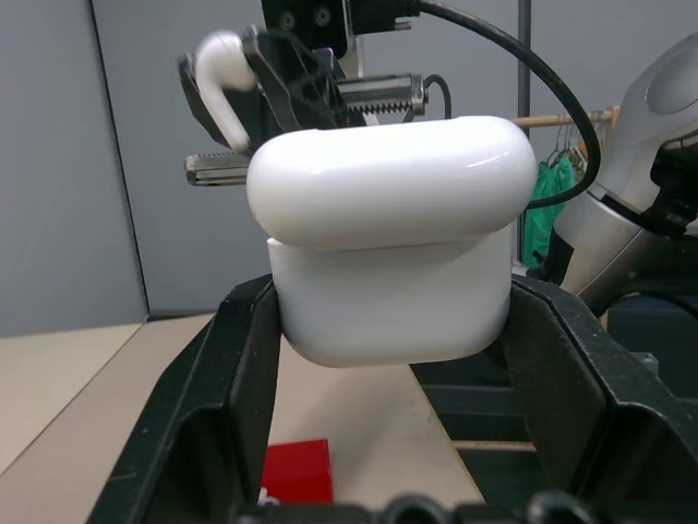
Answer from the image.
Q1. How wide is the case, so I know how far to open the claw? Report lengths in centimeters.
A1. About 5 centimetres

